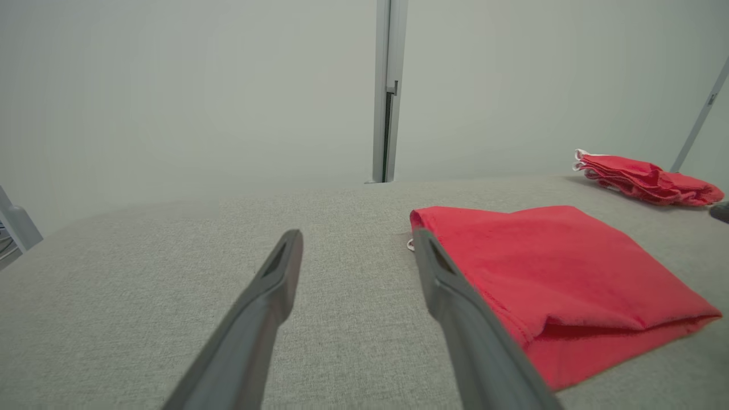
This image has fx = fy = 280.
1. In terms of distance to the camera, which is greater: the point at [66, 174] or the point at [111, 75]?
The more distant is the point at [66, 174].
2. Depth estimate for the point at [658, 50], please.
It's about 701 mm away.
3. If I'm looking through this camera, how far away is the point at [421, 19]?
It's roughly 621 mm from the lens.
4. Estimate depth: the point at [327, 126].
Close to 721 mm.
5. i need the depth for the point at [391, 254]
Estimated at 291 mm.
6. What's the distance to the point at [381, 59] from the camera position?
About 660 mm from the camera.
